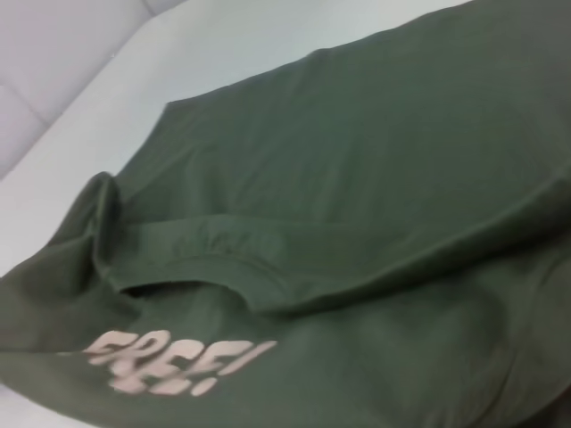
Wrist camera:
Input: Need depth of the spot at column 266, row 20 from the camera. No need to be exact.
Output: 30 in
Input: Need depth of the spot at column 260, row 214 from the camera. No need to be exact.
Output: 17 in
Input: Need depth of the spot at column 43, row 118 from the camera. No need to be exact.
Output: 41 in
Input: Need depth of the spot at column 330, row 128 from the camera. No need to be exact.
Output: 18 in
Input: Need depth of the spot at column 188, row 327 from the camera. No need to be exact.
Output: 14 in
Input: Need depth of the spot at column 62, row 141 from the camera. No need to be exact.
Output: 35 in
